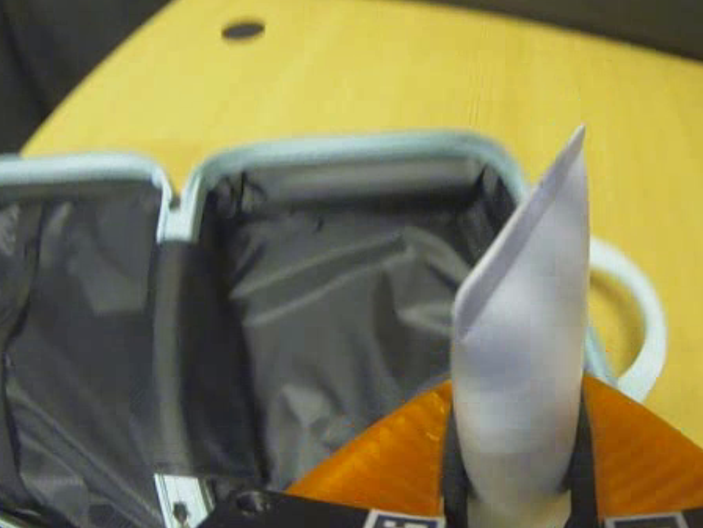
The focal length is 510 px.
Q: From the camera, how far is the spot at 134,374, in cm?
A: ~25.9 cm.
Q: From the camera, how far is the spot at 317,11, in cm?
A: ~58.0 cm.
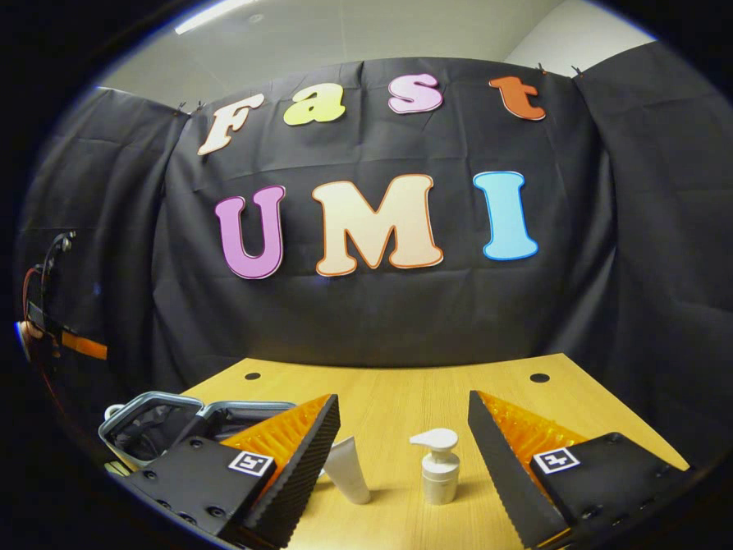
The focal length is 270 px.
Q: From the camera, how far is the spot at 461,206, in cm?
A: ~72.2 cm.
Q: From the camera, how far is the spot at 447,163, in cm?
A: ~73.5 cm.
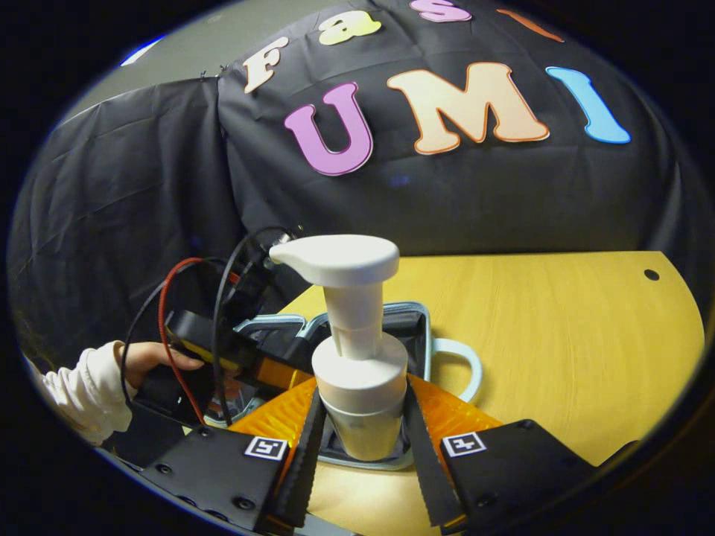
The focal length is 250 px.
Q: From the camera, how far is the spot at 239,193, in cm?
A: ~89.1 cm.
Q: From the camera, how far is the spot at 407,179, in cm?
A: ~61.7 cm.
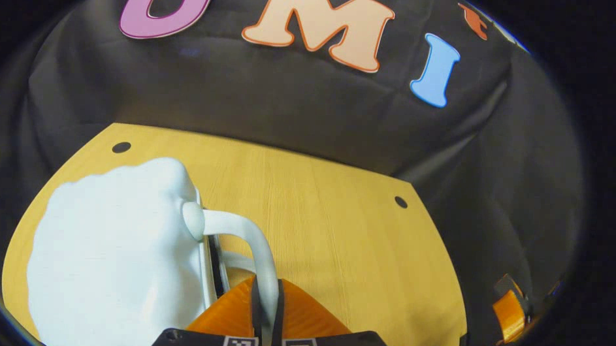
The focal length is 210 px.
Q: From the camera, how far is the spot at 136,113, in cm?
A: ~44.9 cm.
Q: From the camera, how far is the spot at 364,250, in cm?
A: ~42.0 cm.
